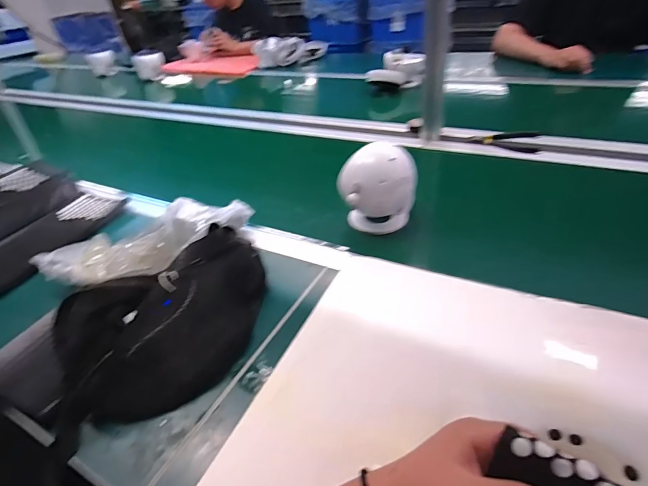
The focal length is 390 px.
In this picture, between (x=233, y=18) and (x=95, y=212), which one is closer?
(x=95, y=212)

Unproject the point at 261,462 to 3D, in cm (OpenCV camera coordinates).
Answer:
(-5.7, 20.2, 36.2)

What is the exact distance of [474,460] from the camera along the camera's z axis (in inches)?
9.88

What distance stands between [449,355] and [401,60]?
3.570 ft

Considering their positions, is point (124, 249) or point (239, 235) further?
point (239, 235)

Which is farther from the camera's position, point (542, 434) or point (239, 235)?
point (239, 235)

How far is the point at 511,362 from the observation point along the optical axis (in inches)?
16.00

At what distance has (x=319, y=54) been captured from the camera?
1.754 metres

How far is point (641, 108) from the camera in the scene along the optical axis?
1355 mm

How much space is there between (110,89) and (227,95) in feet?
2.032

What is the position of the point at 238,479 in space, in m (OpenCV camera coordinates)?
(-0.076, 0.211, 0.350)

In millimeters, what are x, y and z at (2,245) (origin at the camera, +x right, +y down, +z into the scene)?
(-552, 5, 675)

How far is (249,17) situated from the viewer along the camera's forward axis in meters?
1.950

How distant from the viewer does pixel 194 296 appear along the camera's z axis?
1.514ft

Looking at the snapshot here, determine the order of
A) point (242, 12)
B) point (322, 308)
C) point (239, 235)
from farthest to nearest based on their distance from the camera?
1. point (242, 12)
2. point (239, 235)
3. point (322, 308)

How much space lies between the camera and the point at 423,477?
258mm

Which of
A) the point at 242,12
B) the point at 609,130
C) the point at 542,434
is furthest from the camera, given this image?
the point at 242,12

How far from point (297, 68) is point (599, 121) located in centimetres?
128.1

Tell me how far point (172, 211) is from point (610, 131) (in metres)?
1.625

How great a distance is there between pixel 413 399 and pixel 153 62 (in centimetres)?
187.0

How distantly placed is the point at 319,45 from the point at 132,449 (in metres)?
1.731

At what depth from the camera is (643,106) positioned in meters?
1.352

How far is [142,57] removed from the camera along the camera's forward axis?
1.735 metres
